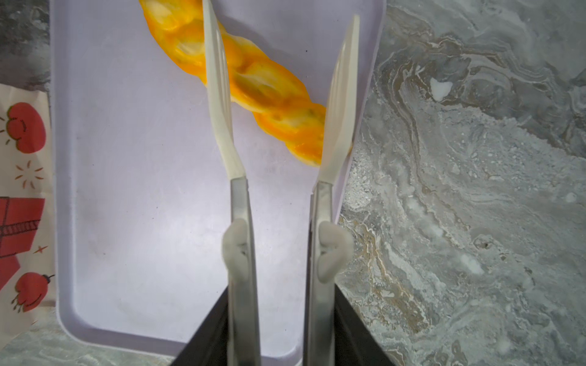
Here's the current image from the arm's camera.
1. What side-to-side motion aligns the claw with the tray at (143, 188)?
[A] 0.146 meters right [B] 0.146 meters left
B
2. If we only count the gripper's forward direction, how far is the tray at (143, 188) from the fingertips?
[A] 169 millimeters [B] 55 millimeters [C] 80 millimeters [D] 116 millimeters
D
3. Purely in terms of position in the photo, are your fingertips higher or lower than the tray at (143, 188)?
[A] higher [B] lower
B
